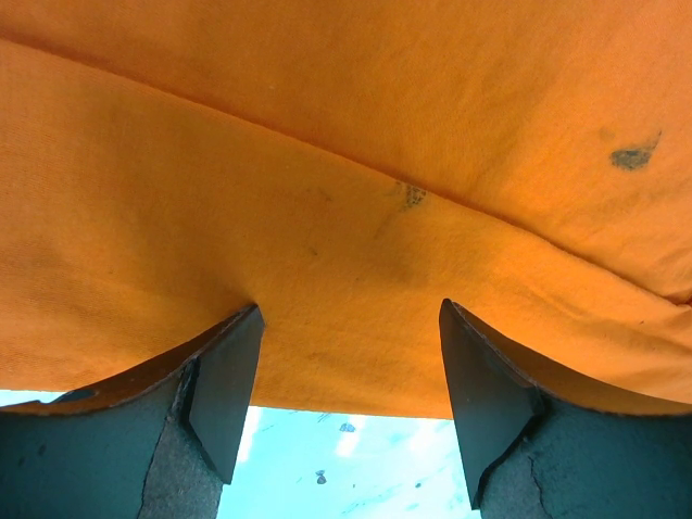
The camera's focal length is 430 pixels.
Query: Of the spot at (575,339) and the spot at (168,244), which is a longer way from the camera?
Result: The spot at (575,339)
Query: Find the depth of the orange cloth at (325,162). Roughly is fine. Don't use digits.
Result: Thirteen centimetres
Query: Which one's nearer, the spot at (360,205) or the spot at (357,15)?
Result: The spot at (357,15)
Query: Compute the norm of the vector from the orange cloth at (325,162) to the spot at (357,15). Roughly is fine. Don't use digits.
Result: Four centimetres
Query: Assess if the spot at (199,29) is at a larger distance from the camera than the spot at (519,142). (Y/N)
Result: N
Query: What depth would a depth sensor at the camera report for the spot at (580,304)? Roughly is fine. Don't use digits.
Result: Twenty centimetres
